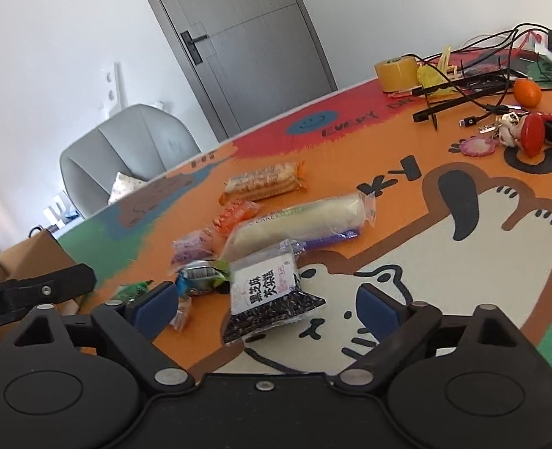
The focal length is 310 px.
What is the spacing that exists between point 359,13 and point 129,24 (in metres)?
1.365

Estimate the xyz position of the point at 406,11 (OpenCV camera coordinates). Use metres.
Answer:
(0.461, -0.727, 0.843)

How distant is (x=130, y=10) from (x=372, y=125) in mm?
1871

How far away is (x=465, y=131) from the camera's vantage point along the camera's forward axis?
0.311 meters

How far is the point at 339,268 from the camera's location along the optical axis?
0.779 feet

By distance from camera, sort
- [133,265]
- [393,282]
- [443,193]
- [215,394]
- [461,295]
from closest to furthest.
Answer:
[215,394], [461,295], [393,282], [443,193], [133,265]

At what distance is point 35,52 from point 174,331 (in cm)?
225.1

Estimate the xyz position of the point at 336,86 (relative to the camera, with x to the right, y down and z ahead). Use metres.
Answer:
(0.415, -0.916, 1.952)

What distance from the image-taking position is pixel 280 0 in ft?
5.338

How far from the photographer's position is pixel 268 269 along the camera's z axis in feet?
0.728

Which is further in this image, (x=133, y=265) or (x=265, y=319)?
(x=133, y=265)

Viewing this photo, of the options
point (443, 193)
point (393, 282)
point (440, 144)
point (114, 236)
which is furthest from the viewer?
point (114, 236)

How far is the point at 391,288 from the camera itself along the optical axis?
20.2 cm

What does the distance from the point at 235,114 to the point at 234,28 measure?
1.885 ft

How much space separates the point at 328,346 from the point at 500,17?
2.721 ft

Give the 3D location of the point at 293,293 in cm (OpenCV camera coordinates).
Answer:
(1.1, 4.3, 19.4)

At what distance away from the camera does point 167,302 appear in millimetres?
120

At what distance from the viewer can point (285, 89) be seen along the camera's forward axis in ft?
6.356

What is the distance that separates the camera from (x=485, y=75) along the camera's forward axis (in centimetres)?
37.9

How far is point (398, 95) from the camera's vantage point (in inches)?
18.62

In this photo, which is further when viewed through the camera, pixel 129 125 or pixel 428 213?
pixel 129 125

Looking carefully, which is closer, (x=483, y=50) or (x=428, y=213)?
(x=428, y=213)

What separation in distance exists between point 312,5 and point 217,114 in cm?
92.5
